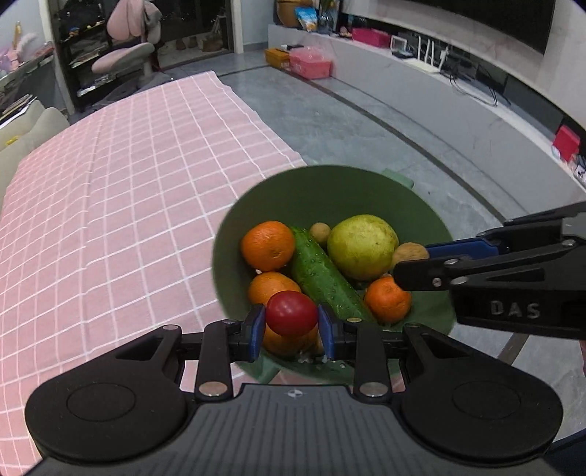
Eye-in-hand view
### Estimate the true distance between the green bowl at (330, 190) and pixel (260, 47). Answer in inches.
112.4

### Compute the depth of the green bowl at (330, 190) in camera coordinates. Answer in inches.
10.8

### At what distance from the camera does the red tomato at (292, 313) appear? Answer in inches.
5.5

